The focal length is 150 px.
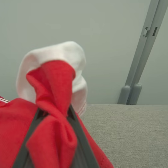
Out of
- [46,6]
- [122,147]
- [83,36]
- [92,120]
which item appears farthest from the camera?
[83,36]

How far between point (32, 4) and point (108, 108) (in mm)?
369

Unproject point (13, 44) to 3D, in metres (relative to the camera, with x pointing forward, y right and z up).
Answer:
(0.488, -0.241, 0.140)

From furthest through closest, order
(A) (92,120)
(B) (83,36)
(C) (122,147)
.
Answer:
(B) (83,36), (A) (92,120), (C) (122,147)

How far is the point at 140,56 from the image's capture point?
0.624 m

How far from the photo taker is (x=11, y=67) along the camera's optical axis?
530 mm

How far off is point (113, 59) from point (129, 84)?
0.148m

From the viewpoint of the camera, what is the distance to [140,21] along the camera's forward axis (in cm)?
54.7

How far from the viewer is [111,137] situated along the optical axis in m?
0.290

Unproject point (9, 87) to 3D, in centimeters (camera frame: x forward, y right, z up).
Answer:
(57.7, -30.7, -1.4)

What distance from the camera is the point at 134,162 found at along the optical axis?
9.92 inches

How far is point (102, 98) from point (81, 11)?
0.385 meters

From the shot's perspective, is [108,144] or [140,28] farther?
[140,28]

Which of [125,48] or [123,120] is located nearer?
[123,120]

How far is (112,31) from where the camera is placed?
544mm

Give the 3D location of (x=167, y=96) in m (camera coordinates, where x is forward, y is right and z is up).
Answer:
(0.760, 0.369, -0.059)

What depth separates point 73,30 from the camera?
1.654 ft

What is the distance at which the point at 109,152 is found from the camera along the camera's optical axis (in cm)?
26.0

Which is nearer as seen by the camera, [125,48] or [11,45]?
[11,45]

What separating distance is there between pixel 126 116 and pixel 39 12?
1.255ft

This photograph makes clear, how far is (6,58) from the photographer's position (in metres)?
0.509

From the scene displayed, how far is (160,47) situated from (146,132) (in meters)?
0.409

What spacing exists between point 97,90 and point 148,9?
0.336 meters
